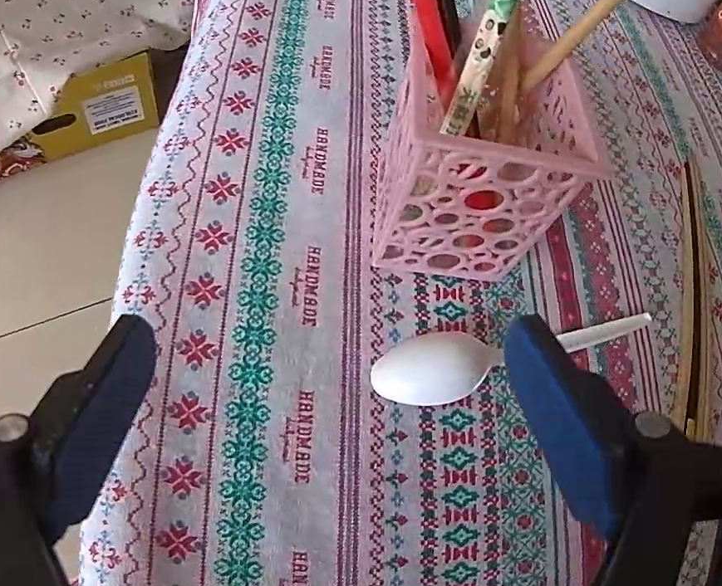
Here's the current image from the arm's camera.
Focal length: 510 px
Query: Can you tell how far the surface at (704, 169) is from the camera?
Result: 32.7 cm
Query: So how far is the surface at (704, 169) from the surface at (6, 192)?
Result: 75.6 cm
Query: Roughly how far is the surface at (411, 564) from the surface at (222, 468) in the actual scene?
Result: 8.8 cm
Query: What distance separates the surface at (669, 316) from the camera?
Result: 26.6 cm
